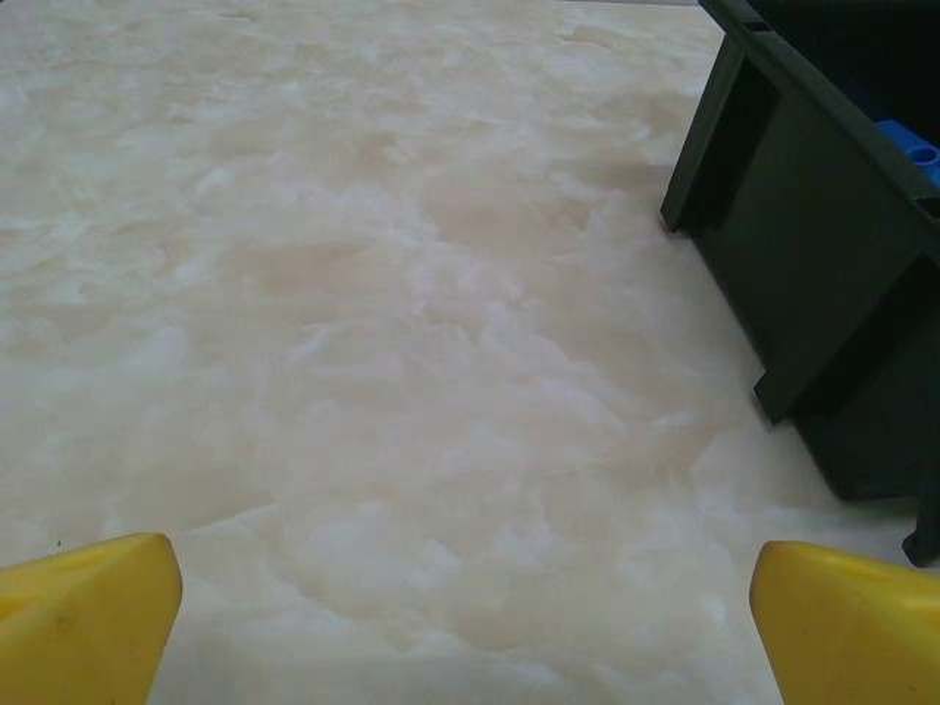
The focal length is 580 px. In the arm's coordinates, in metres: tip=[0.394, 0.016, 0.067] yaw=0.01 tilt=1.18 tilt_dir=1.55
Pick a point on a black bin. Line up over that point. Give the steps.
Black bin: pixel (808, 212)
Going straight down, the gripper lands at: (448, 656)
Offset right in the image ≈ 0.100 m
Offset up in the image ≈ 0.106 m
Image right, in the arm's axes = (cos(yaw), sin(yaw)) = (cos(0.01), sin(0.01)) = (1.000, 0.010)
Image up, in the arm's axes = (-sin(yaw), cos(yaw)) = (-0.010, 1.000)
Move = offset right × image right + offset up × image up = 0.100 × (1.000, 0.010) + 0.106 × (-0.010, 1.000) = (0.099, 0.107) m
Target = tip + move = (0.394, 0.016) + (0.099, 0.107) = (0.493, 0.123) m
Distance to move = √(0.099² + 0.107²) = 0.146 m
Lined up before moving (within 0.02 m)? 0.146 ≥ 0.02, so no
